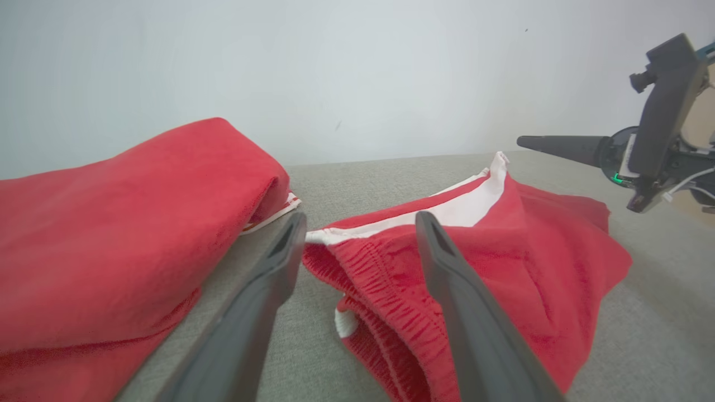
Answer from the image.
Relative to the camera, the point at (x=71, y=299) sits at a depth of 3.9 in.
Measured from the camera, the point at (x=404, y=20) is 17.5 in away.
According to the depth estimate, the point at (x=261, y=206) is 7.0 in from the camera.
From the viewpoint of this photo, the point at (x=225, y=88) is 16.1 in away.
